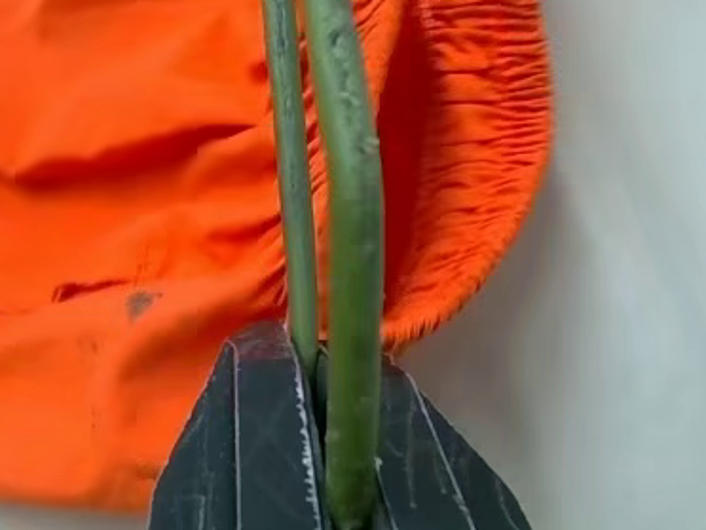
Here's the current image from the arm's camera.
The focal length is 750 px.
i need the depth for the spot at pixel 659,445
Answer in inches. 6.0
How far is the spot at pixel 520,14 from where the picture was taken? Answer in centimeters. 13.2
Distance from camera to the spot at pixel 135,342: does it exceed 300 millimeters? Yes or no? No.
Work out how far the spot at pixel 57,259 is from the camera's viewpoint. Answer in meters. 0.163
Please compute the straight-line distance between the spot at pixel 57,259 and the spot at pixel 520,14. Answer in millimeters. 106
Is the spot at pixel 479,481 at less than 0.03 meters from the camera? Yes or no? No.
